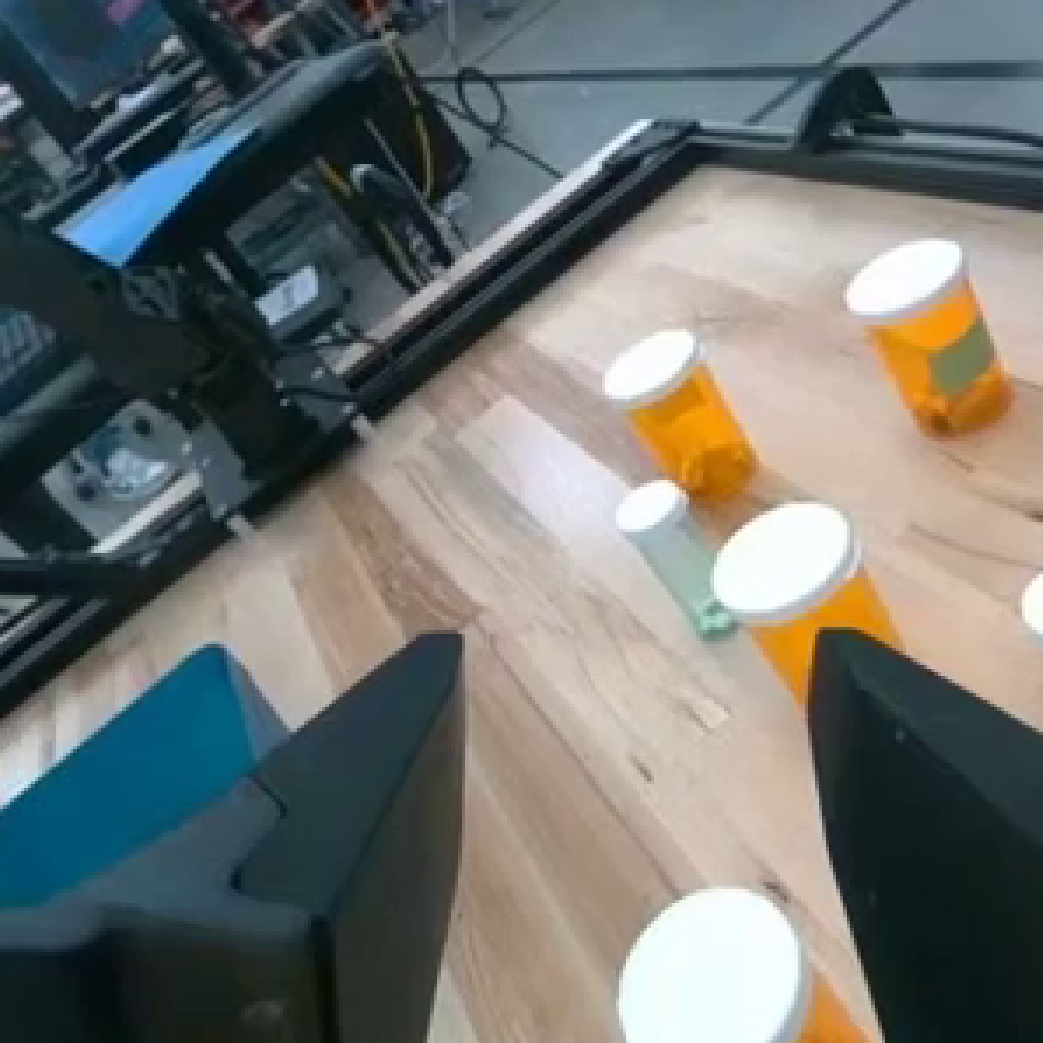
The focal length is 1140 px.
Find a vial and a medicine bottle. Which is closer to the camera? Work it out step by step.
Vial: at (908, 299), depth ≈ 41.6 cm
Medicine bottle: at (659, 386), depth ≈ 47.6 cm
Compare the depths: 41.6 < 47.6
Answer: vial
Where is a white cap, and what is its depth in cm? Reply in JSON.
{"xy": [712, 992], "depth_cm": 25.2}
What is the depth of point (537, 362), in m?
0.743
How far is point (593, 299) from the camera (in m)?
0.767
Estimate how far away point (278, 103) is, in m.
1.322
